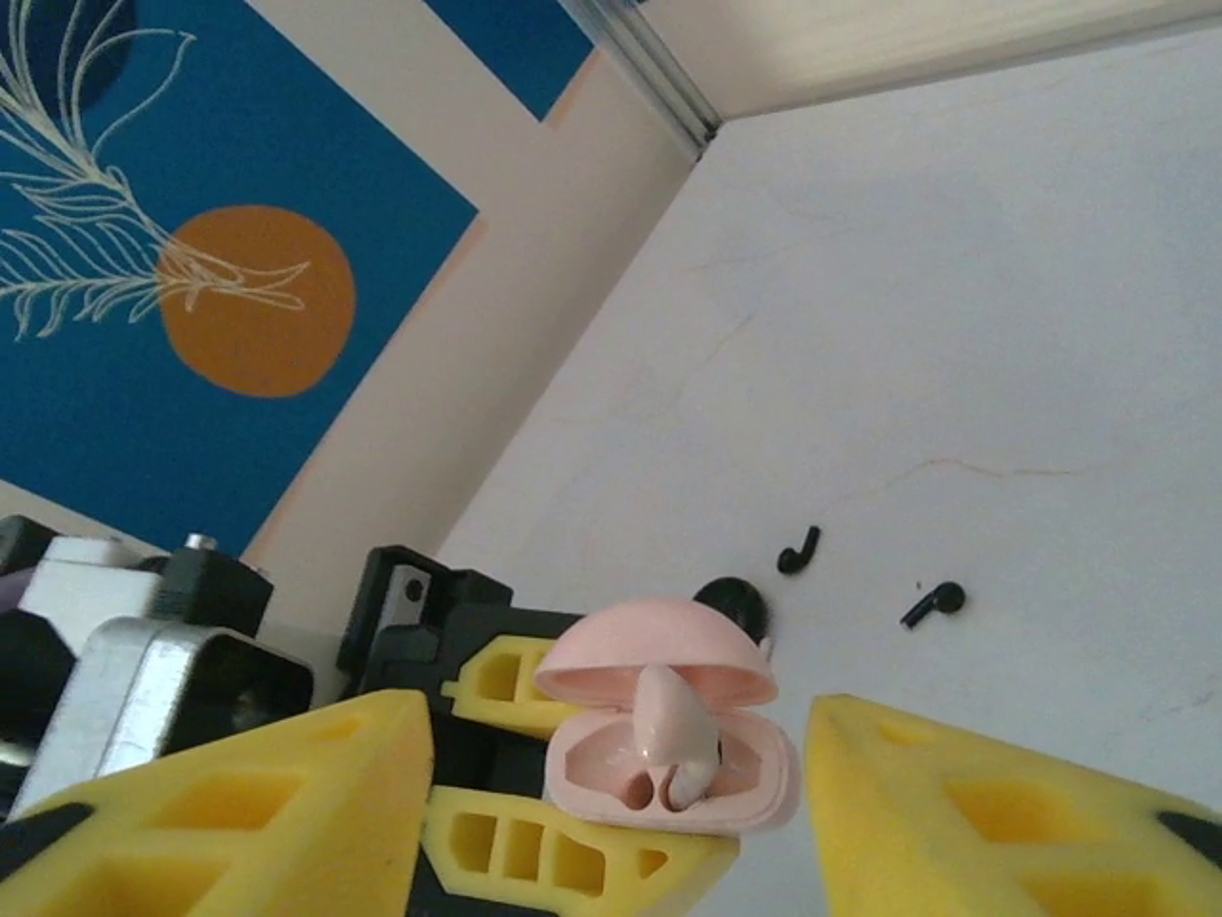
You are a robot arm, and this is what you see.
Prompt: how long is the smooth pink earbud seen at (676,734) actually, not in the image
Use millimeters.
Response: 22 mm.

Prompt: Not the length, the width: how wide is the smooth pink earbud seen at (676,734)? Use millimeters.
Response: 14 mm.

Prompt: What's the depth of the smooth pink earbud seen at (676,734) in this frame? Use millimeters.
Response: 119 mm.

